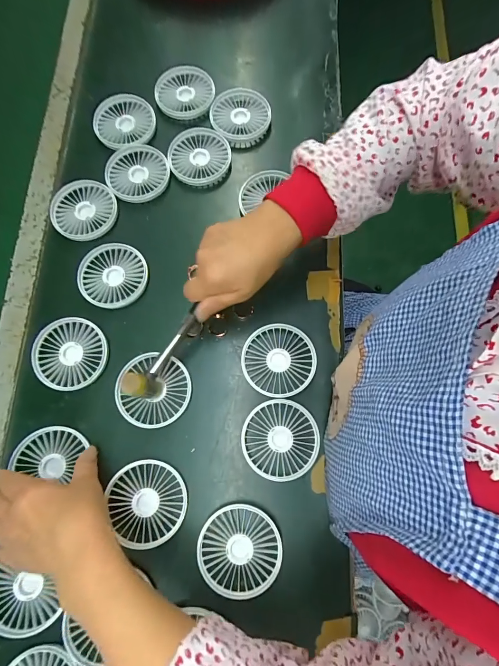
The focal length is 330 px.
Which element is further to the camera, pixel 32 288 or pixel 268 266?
pixel 32 288

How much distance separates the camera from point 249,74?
20.64 inches

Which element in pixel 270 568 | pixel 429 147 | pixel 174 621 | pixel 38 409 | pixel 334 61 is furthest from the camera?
pixel 334 61

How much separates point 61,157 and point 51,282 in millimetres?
184

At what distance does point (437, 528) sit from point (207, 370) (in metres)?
0.283

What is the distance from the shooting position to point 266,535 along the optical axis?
35.0 centimetres

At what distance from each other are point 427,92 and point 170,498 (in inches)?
18.27

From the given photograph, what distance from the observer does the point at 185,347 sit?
0.413 m

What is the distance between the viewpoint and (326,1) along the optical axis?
550 millimetres

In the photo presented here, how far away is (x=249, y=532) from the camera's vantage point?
1.165ft

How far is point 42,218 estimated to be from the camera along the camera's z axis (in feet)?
1.494

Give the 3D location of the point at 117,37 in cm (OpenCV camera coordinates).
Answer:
(-20.2, -44.9, 53.5)

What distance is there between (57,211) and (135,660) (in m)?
0.488

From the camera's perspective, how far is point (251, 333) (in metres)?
0.418

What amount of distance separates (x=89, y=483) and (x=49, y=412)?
4.53 inches

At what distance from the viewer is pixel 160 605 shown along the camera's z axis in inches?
10.11

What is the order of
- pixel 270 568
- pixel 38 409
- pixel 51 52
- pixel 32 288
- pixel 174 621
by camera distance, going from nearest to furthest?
pixel 174 621
pixel 270 568
pixel 38 409
pixel 32 288
pixel 51 52

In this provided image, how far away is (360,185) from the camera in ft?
1.057

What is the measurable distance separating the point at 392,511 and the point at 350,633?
21.3 cm

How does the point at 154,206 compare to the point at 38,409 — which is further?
the point at 154,206

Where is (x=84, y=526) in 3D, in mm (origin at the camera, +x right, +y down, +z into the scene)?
(-140, 165, 274)

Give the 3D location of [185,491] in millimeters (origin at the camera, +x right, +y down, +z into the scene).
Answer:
(-72, 180, 368)

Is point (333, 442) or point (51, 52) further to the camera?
point (51, 52)
